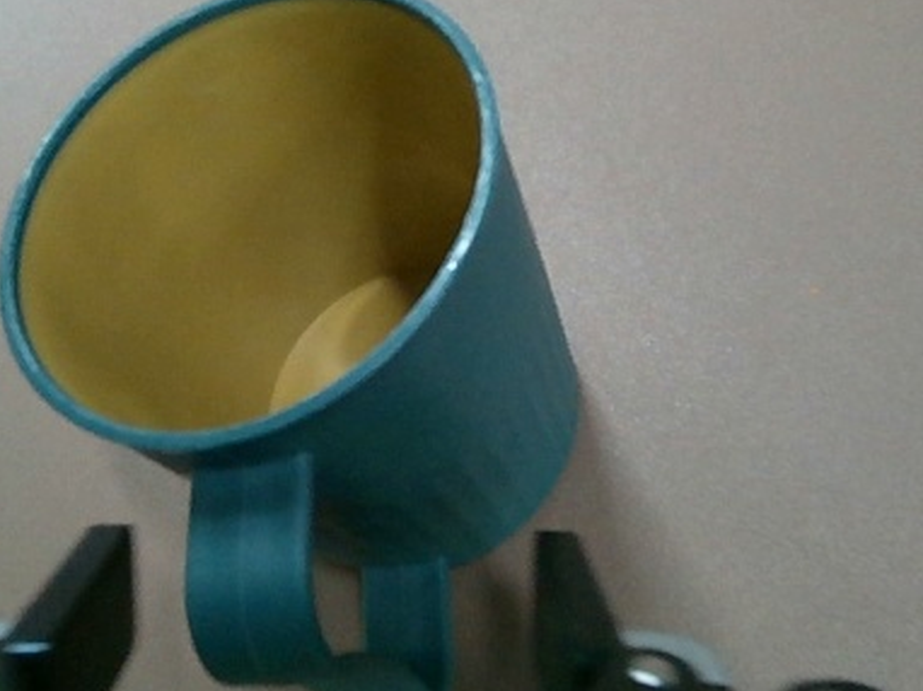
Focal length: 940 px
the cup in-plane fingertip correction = Left: 1.7cm and up: 4.9cm.
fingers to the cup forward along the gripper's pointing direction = 6.0cm.
